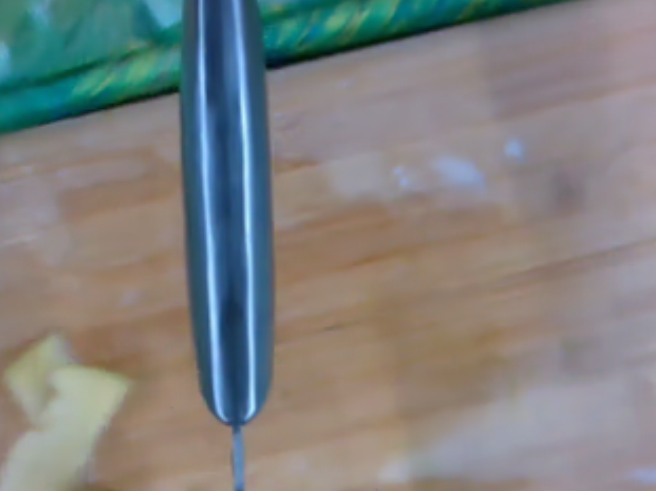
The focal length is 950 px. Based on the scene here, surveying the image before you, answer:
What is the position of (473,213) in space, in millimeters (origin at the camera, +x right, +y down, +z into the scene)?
(52, -11, 349)

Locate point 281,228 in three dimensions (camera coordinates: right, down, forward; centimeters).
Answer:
(-1.7, -0.6, 34.4)

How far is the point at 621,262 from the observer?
353 millimetres

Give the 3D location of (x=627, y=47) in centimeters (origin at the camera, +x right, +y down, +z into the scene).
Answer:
(10.7, -7.1, 35.4)

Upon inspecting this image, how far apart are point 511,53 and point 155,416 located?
183 mm

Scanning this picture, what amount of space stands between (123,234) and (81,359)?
0.047 metres

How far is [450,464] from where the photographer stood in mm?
348

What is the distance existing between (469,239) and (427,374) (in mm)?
51

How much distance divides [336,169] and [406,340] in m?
0.067

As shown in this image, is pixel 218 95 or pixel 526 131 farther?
pixel 526 131

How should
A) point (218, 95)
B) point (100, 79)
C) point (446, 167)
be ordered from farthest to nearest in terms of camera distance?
point (446, 167) → point (100, 79) → point (218, 95)

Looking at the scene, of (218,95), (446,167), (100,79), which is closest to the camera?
(218,95)

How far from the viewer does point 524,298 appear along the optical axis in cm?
35.0

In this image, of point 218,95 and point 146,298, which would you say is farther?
point 146,298

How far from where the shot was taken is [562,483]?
35.1 cm

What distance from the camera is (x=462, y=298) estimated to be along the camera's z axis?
349 millimetres

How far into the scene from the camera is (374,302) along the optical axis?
1.135ft

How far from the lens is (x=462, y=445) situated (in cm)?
34.8

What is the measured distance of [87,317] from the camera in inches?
13.29

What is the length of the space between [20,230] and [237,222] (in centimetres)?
20.2

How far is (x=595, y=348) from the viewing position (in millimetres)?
352

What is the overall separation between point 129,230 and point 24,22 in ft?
0.293

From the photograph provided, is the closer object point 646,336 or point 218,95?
point 218,95
